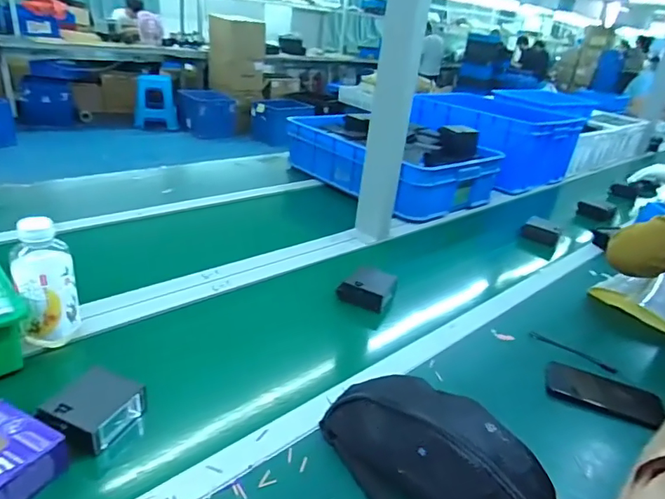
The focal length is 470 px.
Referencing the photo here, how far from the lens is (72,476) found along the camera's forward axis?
20.16 inches

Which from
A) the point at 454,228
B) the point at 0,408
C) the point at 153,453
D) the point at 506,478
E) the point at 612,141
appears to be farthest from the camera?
the point at 612,141

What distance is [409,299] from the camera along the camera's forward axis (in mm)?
1590

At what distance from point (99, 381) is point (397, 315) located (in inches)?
46.77

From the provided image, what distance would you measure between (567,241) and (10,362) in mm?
1281

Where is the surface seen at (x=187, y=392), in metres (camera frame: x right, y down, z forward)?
(-0.417, 0.411, 1.336)

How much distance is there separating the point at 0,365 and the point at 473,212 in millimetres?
1187

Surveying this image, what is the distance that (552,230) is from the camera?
1205mm

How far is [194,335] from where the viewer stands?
4.402 feet

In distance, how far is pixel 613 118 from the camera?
2312 mm

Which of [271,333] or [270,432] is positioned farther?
[271,333]

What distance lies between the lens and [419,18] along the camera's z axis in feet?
2.968

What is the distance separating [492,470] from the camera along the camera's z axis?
44.7cm

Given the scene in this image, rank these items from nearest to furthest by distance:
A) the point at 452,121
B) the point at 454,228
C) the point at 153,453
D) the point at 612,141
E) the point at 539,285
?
the point at 539,285
the point at 153,453
the point at 454,228
the point at 452,121
the point at 612,141

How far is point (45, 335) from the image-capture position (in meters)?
0.648

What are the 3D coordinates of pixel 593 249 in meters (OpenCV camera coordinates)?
(0.665, -0.001, 1.189)

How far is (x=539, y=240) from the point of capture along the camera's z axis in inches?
48.44

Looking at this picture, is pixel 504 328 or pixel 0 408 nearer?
pixel 0 408

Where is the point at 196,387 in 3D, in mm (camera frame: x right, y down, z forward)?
(-391, 399, 1336)

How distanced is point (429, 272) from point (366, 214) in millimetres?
515

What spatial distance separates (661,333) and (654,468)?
19.14 inches

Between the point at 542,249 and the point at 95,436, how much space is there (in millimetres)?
1125

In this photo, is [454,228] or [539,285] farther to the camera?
[454,228]
